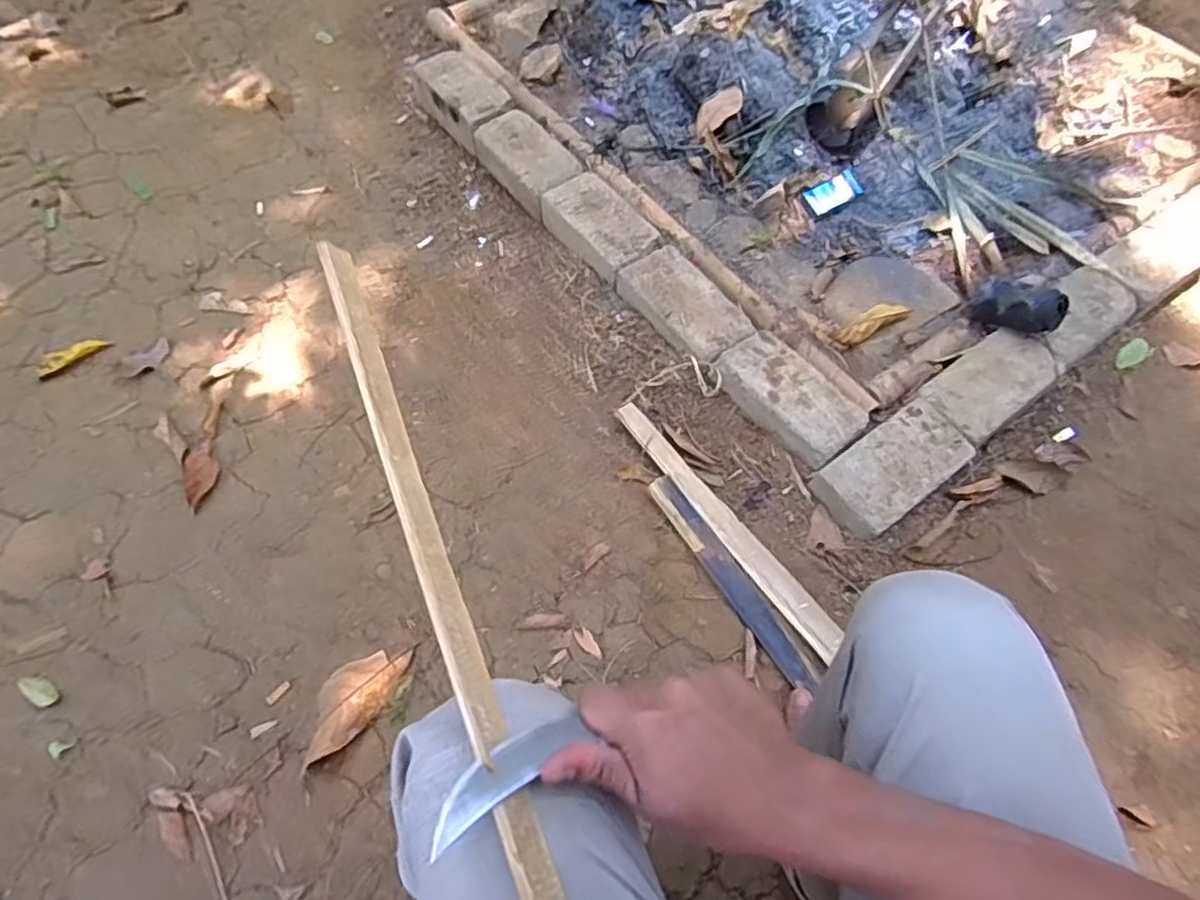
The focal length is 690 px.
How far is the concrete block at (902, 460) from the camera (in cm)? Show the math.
Opposite edges: (831, 516), (953, 424)
Physical size ≈ 20.2 cm
Size in pixels = sqrt((953 - 831)^2 + (516 - 424)^2) = 153 px
Distance = focal length * physical size / size in pixels = 690 * 20.2 / 153 = 91.1 cm
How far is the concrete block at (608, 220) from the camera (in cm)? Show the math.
Opposite edges: (555, 187), (636, 260)
Physical size ≈ 17.9 cm
Size in pixels = sqrt((636 - 555)^2 + (260 - 187)^2) = 109 px
Distance = focal length * physical size / size in pixels = 690 * 17.9 / 109 = 113.3 cm
